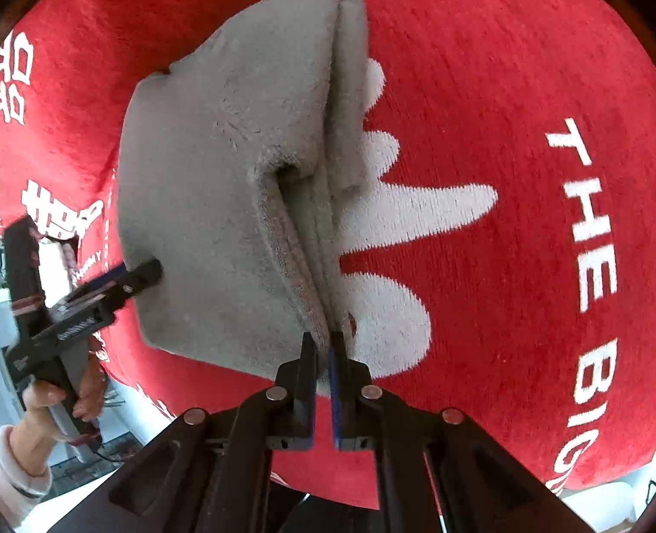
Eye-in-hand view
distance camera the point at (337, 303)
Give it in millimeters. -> Approx. 131 mm
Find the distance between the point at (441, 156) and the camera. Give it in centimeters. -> Approx. 11.2 cm
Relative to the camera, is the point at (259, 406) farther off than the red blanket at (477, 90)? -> No
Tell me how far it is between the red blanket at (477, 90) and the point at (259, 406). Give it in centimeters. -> Approx. 17.4 cm
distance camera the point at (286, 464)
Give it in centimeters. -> Approx. 17.7 cm
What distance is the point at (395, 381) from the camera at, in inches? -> Approx. 4.9 in
